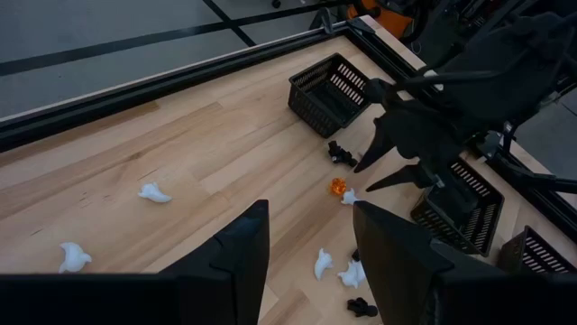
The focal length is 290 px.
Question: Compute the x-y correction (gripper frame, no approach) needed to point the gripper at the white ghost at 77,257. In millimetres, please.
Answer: 202 millimetres left; 111 millimetres down.

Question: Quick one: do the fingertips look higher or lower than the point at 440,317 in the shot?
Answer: Higher.

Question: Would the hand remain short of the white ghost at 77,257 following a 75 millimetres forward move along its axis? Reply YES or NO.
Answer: YES.

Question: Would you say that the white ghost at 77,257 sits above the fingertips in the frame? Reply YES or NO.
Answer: NO.

